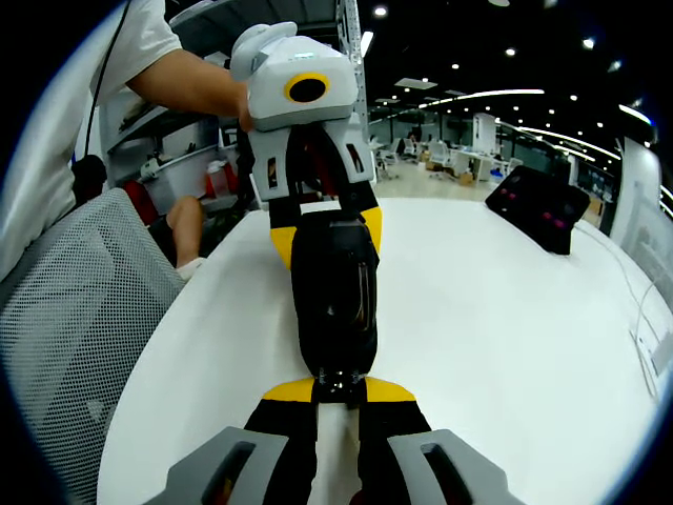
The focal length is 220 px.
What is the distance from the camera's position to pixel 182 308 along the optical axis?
190 millimetres

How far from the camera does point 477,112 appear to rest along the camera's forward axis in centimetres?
365.2

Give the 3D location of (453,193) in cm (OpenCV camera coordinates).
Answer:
(169.8, -111.7, 285.7)

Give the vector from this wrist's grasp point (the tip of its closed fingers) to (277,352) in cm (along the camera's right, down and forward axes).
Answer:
(-4.9, -0.1, 2.3)

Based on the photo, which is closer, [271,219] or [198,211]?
[271,219]

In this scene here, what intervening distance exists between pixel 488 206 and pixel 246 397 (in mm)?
522

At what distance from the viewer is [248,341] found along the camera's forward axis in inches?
6.21

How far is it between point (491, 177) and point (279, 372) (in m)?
4.792

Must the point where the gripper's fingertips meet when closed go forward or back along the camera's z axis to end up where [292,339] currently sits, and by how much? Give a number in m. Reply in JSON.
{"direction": "forward", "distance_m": 0.034}

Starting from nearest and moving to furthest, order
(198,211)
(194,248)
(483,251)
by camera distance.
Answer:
1. (483,251)
2. (194,248)
3. (198,211)

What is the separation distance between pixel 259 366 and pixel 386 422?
104 millimetres

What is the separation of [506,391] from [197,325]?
255 millimetres

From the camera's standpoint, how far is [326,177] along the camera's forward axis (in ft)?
0.571

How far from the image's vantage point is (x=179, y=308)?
0.621 feet

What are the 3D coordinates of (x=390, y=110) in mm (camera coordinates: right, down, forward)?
(1298, -3967, 4486)

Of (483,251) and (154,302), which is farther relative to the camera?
(483,251)

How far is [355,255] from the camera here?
4.17 inches

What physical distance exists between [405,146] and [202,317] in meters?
5.646

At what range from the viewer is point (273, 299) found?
0.655ft

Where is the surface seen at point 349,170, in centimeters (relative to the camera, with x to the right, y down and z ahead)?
(0.8, -7.4, 15.8)

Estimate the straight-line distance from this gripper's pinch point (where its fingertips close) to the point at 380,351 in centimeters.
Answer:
3.2

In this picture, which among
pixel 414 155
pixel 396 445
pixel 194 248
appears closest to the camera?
pixel 396 445

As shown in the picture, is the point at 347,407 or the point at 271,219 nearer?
the point at 347,407

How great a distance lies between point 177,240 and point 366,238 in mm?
887

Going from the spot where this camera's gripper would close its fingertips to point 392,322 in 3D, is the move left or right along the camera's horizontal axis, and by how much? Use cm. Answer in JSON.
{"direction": "right", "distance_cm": 3.8}

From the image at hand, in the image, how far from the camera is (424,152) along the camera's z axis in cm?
434.2

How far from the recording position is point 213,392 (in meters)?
0.117
